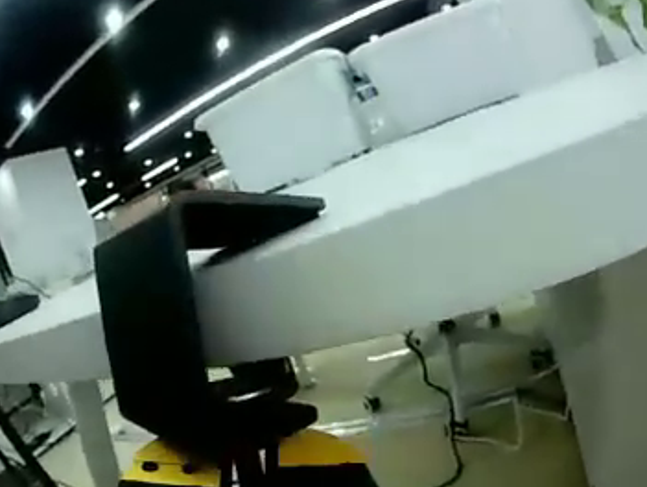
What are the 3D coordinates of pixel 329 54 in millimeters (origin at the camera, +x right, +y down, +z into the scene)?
(27, -452, 861)

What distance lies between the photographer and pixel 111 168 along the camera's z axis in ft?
16.053

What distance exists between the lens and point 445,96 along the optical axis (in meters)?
0.839

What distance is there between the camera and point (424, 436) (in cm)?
93.9

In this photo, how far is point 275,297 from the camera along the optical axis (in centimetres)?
7.9

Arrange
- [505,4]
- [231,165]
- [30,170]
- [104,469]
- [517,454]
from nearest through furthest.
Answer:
[104,469] → [517,454] → [231,165] → [505,4] → [30,170]

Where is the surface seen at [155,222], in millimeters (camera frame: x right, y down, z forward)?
(-32, -4, 69)

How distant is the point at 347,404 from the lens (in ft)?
4.108

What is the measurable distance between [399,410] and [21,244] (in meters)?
4.773

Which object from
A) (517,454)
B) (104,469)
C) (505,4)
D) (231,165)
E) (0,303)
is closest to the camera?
(0,303)

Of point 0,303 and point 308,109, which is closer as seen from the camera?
point 0,303

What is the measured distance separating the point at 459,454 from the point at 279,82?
1.014 meters

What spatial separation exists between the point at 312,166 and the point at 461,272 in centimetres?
93.9

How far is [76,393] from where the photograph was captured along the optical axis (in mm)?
522

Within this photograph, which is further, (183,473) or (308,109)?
(308,109)

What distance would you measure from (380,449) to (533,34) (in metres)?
2.750

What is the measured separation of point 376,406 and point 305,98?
36.76 inches

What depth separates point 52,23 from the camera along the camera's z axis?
2296 mm

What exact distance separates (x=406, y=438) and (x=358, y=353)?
25.36 inches

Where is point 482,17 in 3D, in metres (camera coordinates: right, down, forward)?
(0.384, -0.500, 0.727)

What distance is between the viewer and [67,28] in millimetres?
2473

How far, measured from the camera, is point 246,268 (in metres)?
0.079

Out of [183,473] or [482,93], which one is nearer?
[183,473]
